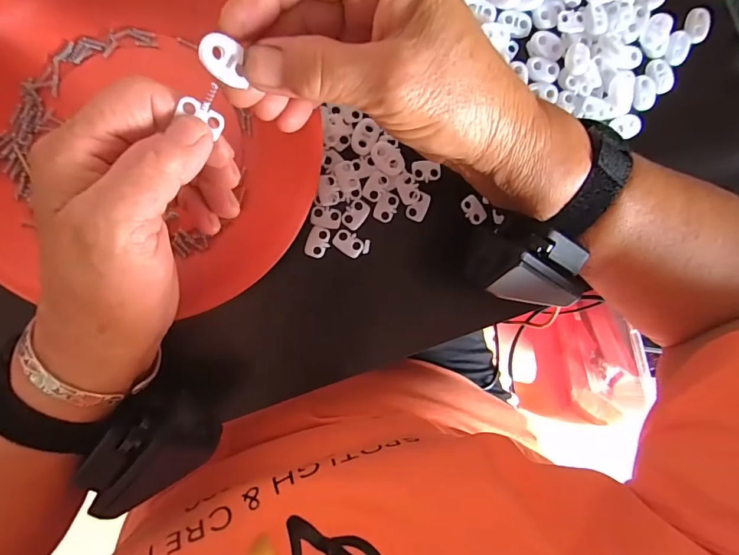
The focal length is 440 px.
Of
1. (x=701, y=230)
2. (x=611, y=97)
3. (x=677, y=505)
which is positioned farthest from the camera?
(x=611, y=97)

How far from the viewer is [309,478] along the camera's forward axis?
0.734ft

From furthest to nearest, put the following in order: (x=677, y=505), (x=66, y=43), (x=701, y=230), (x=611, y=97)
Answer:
(x=611, y=97) > (x=66, y=43) > (x=701, y=230) > (x=677, y=505)

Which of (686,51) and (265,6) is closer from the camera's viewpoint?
(265,6)

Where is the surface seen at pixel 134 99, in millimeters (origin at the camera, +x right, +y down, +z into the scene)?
(-88, -67, 166)

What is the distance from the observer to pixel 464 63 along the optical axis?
169 millimetres

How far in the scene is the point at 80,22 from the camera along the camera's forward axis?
244mm

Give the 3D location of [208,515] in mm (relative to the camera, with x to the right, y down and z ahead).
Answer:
(-80, 119, 221)

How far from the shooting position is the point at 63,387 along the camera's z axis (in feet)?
0.581

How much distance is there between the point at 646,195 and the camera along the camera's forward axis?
21.6cm

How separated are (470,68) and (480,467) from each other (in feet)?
0.571

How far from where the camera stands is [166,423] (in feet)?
0.646

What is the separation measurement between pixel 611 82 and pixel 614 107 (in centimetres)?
1.6

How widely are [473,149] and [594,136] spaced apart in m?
0.063

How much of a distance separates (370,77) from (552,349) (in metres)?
0.578

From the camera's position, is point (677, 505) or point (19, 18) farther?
point (19, 18)

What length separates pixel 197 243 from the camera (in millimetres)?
261

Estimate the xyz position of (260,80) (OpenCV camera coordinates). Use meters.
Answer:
(-0.043, -0.078, 0.175)

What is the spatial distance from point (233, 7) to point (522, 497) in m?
0.234

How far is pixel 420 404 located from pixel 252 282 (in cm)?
15.7

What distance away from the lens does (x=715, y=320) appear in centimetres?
25.3

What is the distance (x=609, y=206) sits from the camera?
21.4cm
